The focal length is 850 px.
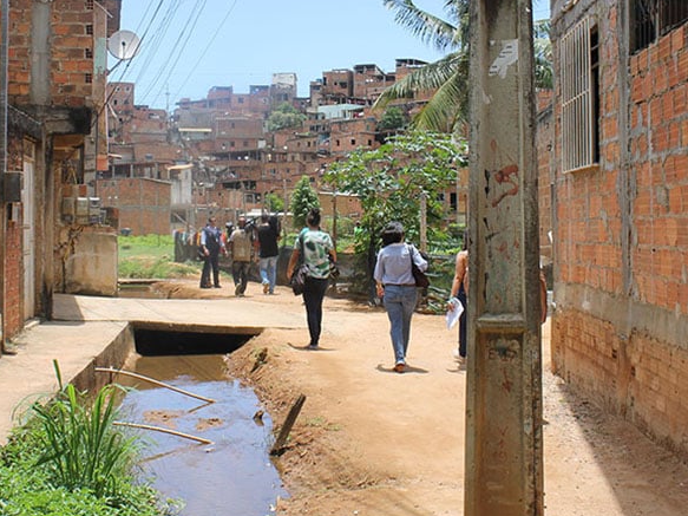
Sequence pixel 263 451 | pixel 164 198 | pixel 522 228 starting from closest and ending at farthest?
pixel 522 228 < pixel 263 451 < pixel 164 198

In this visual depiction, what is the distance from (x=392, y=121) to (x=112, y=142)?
23780 millimetres

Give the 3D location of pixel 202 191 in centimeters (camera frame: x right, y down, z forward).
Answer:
(-1063, -496, 6368)

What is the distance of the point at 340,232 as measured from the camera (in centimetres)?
2382

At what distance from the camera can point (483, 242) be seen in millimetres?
4044

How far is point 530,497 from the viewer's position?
13.2 feet

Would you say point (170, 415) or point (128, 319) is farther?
point (128, 319)

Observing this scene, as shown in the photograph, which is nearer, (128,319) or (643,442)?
(643,442)

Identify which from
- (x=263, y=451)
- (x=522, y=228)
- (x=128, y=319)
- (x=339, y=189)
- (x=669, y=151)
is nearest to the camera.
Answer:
(x=522, y=228)

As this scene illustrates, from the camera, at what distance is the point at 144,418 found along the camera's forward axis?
29.6ft

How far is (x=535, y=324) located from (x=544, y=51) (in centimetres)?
2066

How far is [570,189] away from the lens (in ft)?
28.7

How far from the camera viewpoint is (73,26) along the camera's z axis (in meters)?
12.6

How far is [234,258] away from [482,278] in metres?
16.0

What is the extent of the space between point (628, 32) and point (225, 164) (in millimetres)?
66193

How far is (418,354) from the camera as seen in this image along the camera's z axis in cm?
1109

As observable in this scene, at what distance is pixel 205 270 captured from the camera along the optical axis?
21.8 metres

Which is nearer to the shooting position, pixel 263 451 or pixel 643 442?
pixel 643 442

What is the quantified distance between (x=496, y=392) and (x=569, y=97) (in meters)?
5.57

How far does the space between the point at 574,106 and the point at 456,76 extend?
14.4 meters

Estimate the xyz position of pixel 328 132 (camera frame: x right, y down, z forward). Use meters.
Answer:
(-1.33, -10.73, 73.27)

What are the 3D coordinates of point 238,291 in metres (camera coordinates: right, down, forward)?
(-2.40, 0.76, 19.47)

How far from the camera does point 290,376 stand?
9.77 m
